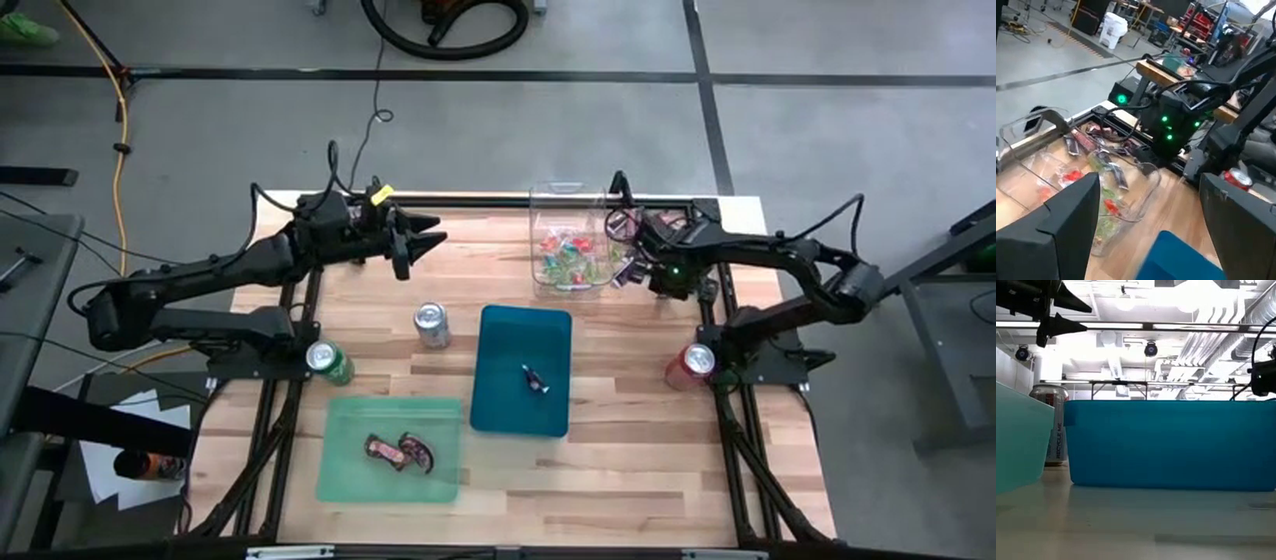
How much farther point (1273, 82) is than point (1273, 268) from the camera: 0.509 meters.
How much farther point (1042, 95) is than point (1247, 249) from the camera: 2.473 meters.
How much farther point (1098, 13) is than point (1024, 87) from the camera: 2.433 meters.
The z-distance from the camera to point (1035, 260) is 0.049 meters.
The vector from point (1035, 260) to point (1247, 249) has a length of 0.057 meters.
